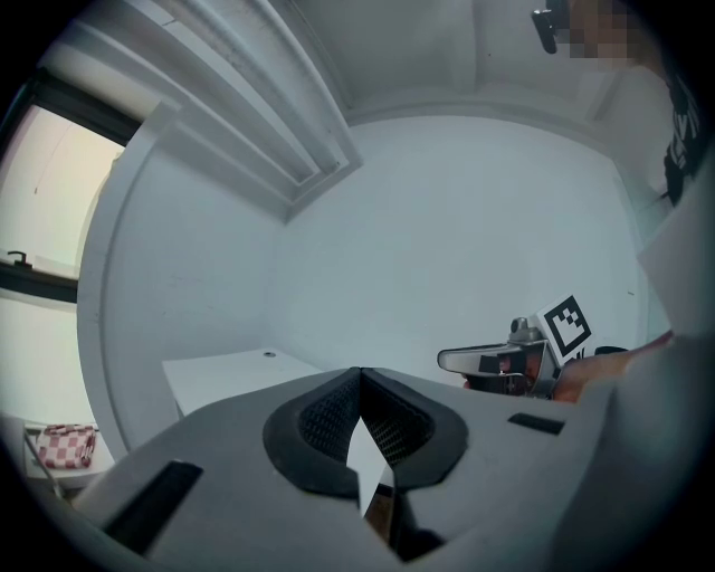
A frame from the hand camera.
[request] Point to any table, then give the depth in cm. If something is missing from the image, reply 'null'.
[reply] (222, 374), 48.8 cm
